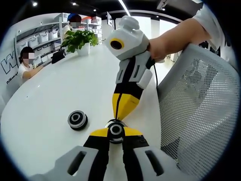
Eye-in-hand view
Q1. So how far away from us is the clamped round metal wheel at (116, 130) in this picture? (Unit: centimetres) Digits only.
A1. 12.4

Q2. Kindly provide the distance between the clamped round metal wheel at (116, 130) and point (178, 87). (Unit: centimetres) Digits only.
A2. 19.1

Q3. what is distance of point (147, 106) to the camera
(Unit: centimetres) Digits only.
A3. 18.3

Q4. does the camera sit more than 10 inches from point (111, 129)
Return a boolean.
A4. false

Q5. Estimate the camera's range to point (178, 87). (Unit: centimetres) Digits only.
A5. 17.4

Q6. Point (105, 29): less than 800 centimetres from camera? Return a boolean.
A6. true

